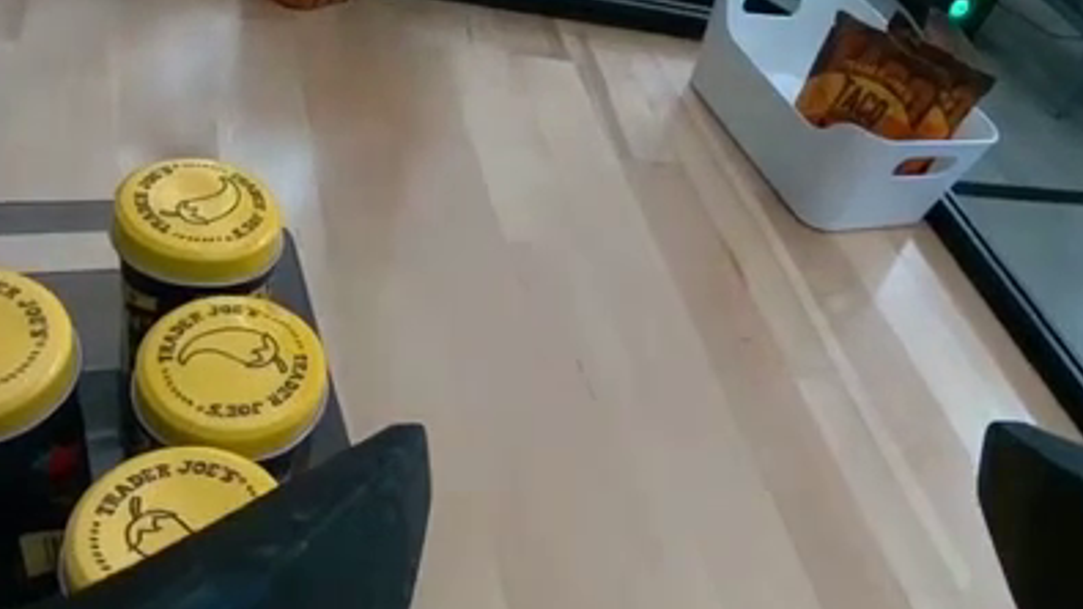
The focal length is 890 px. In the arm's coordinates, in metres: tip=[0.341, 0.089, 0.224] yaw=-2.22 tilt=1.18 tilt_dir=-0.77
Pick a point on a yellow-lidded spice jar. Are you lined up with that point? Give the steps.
Yellow-lidded spice jar: at (231, 379)
Going straight down, the gripper lands: below the image
Gap right in the image ≈ -0.084 m
Gap up in the image ≈ 0.094 m
Image right, in the arm's axes = (cos(yaw), sin(yaw)) = (cos(-2.22), sin(-2.22)) = (-0.605, -0.797)
Image up, in the arm's axes = (-sin(yaw), cos(yaw)) = (0.797, -0.605)
Move = gap right × image right + gap up × image up = -0.084 × (-0.605, -0.797) + 0.094 × (0.797, -0.605) = (0.126, 0.010) m
Goal = tip + move = (0.341, 0.089) + (0.126, 0.010) = (0.467, 0.099) m
Distance to move = √(0.126² + 0.010²) = 0.126 m
Lined up (within 0.02 m)? 0.126 ≥ 0.02, so no
